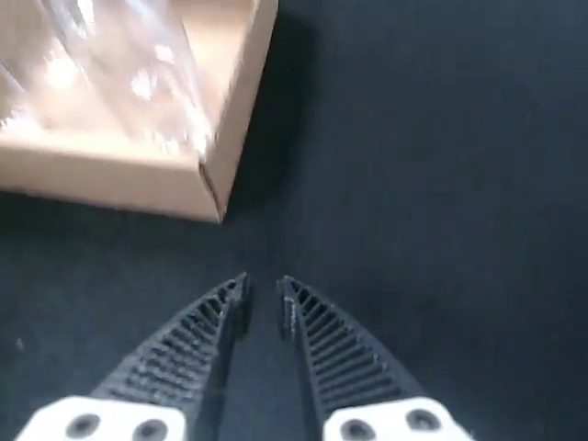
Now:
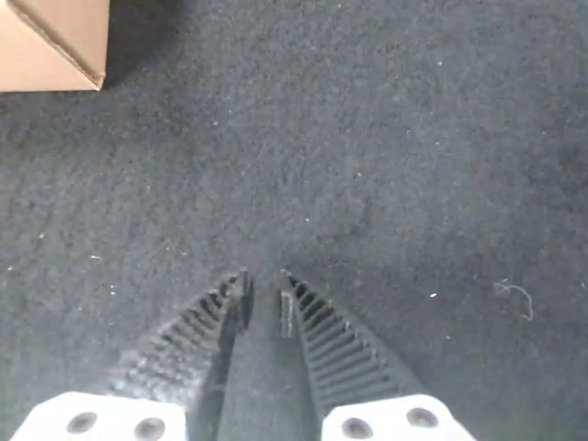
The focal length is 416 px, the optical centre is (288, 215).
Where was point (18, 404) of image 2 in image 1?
out of view
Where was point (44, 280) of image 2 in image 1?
hidden
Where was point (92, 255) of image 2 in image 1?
hidden
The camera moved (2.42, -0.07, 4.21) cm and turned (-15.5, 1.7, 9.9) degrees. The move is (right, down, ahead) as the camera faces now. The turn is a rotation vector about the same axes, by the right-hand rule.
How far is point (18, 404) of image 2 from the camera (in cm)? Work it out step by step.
Match in image 1: out of view, so can't triangulate
Depth by eye ≈ 13.4 cm
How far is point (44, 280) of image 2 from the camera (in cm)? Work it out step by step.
Match in image 1: hidden, so can't triangulate
Depth by eye ≈ 13.4 cm
